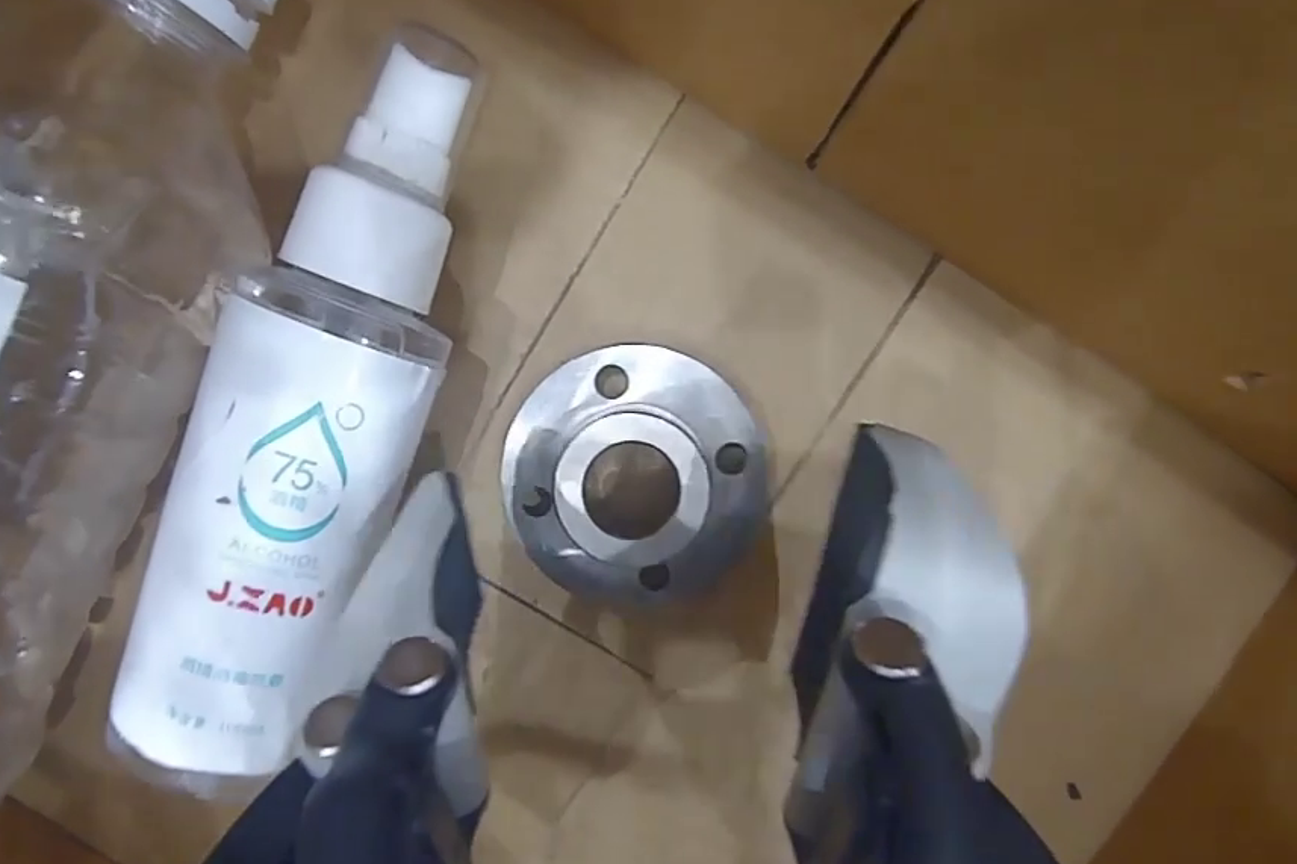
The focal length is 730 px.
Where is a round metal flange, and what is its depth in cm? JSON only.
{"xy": [631, 463], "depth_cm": 15.4}
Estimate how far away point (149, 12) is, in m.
0.115
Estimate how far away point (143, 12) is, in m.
0.115
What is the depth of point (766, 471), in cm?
15.4
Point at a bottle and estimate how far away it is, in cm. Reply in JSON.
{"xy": [323, 374], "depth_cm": 11.9}
